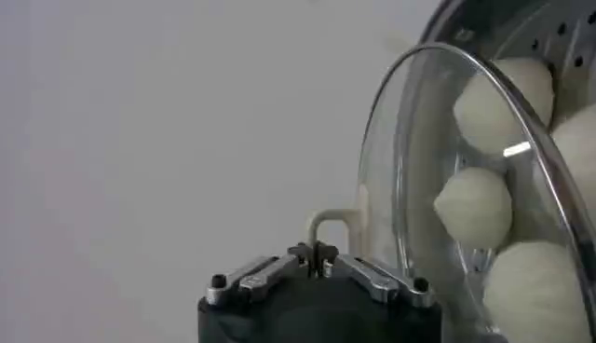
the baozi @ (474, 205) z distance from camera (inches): 10
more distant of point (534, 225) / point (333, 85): point (333, 85)
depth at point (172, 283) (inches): 19
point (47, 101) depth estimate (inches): 22
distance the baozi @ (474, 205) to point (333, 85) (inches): 14
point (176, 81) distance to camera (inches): 22
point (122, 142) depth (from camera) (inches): 21
